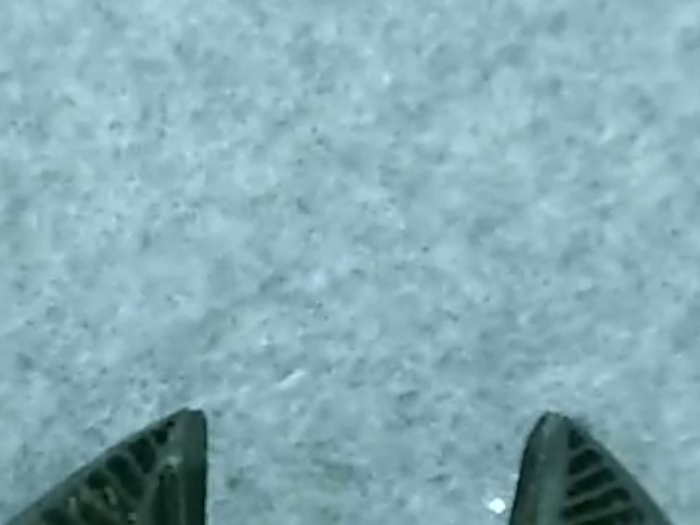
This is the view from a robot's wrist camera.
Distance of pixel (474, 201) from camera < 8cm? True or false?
false

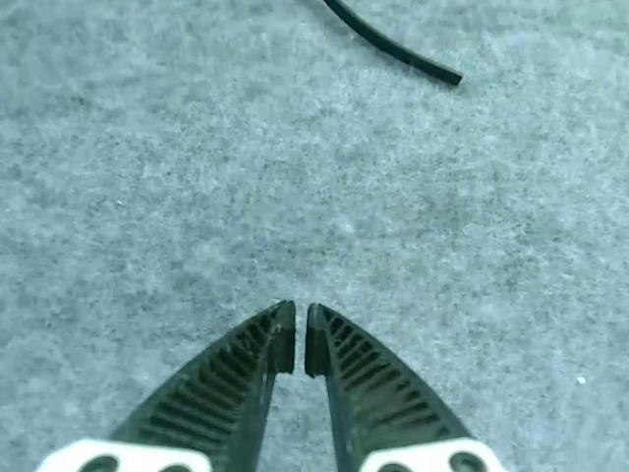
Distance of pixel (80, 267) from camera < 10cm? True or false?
false

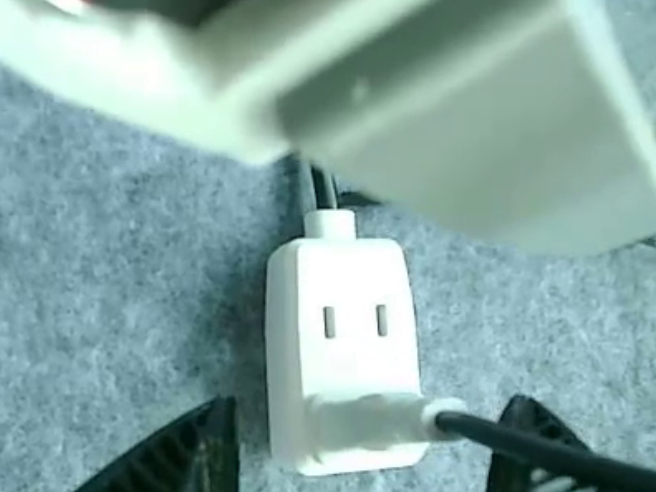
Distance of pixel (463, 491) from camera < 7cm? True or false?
false

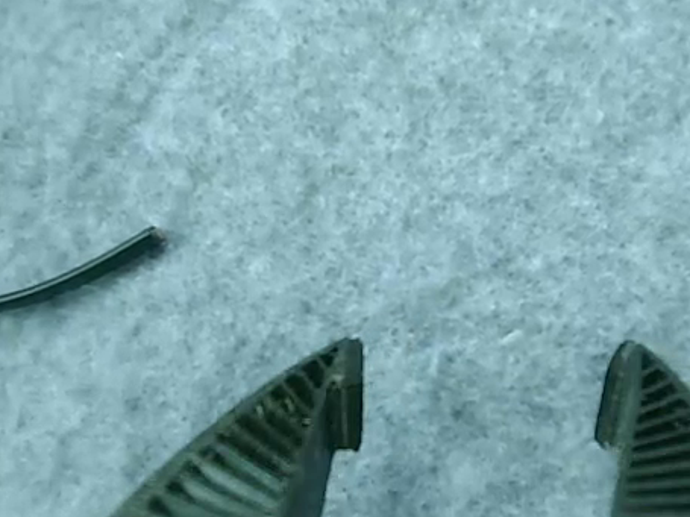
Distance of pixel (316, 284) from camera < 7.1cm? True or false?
false

